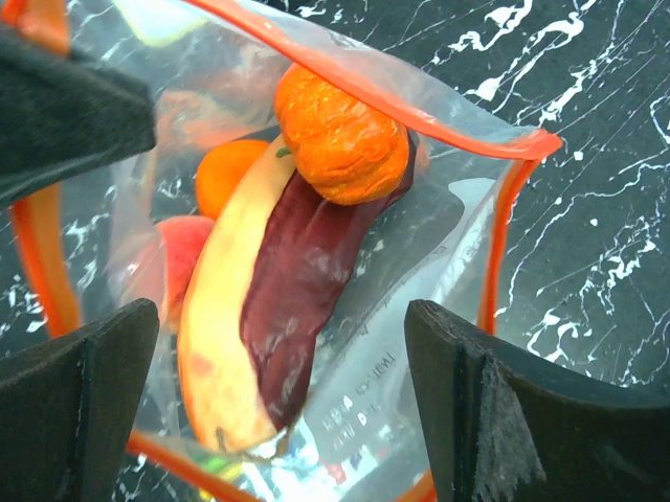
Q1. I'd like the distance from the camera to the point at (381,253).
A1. 32.6 cm

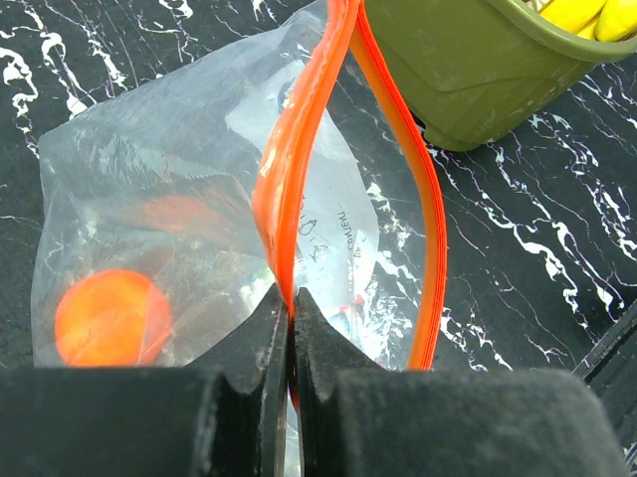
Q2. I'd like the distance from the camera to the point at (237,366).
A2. 8.1 cm

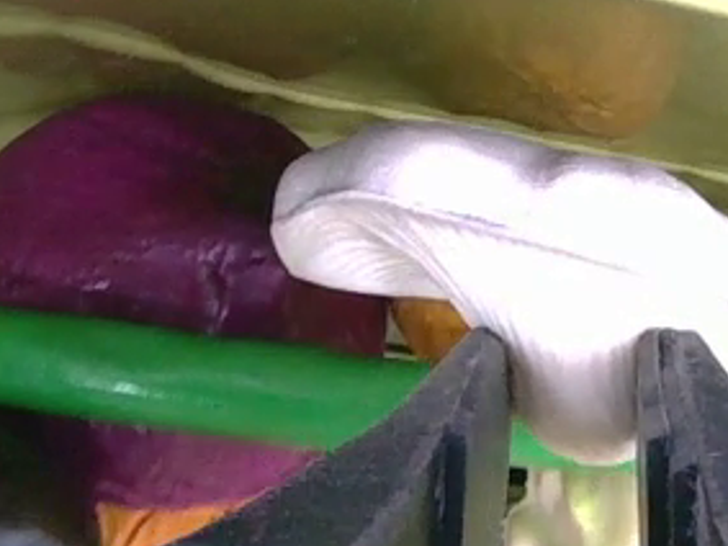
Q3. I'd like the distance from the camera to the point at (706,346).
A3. 12.7 cm

